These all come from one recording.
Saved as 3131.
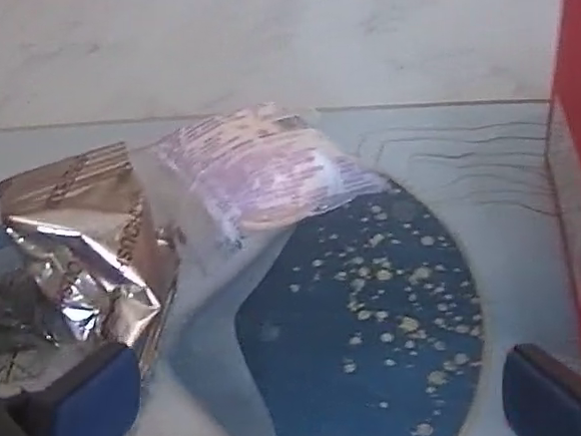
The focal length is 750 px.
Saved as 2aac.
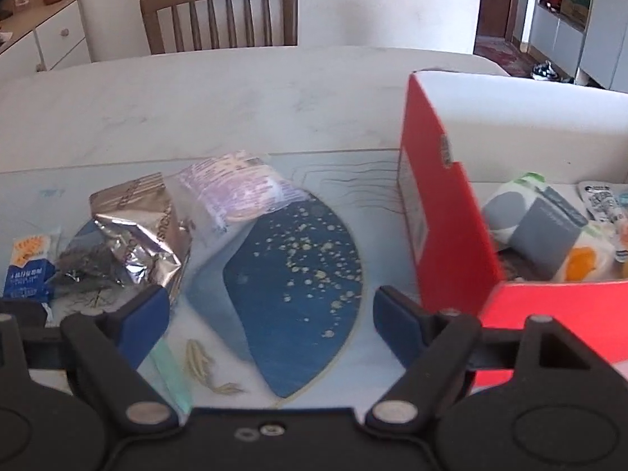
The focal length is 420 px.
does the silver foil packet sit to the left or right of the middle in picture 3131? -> left
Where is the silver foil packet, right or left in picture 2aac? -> left
